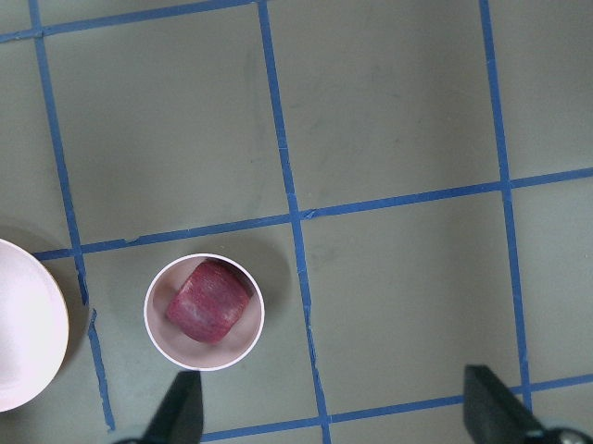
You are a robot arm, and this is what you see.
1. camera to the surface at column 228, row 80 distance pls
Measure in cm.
The camera is 45.8 cm from the surface at column 228, row 80.
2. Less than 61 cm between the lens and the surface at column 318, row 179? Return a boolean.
true
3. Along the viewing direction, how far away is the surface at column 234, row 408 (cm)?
Maybe 49.3 cm.
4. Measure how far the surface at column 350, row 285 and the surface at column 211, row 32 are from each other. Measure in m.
Roughly 0.309 m.
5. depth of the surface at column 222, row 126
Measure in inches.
The camera is 18.2 in from the surface at column 222, row 126.
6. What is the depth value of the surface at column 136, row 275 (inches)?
18.8 in.
